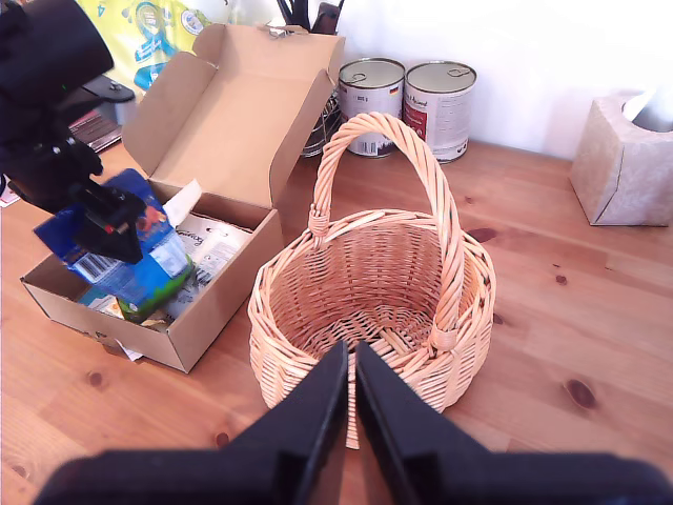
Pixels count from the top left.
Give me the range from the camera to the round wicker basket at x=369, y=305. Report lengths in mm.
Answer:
523 millimeters
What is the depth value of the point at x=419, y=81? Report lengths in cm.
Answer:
68.4 centimeters
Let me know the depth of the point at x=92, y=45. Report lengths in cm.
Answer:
33.0 centimeters
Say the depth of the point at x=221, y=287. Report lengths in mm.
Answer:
502 millimeters
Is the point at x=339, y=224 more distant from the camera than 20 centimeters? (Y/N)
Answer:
Y
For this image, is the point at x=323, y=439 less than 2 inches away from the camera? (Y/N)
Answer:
N
